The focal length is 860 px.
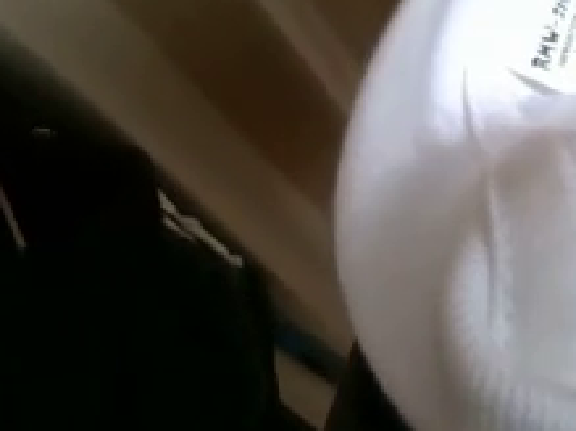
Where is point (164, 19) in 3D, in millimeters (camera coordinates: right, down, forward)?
(-93, -155, 703)

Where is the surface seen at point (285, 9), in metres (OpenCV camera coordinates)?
(0.001, -0.180, 0.761)

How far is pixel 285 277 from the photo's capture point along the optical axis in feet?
2.97

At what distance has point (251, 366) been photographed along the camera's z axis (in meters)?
0.41

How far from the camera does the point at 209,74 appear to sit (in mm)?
768

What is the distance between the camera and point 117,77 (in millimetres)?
661

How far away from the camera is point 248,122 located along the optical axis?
32.90 inches

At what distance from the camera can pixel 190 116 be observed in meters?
0.76

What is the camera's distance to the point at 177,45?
28.70 inches

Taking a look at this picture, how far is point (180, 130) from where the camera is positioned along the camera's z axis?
0.74 m

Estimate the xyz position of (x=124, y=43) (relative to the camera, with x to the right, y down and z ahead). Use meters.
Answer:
(-0.118, -0.131, 0.681)

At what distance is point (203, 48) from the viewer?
2.436 ft
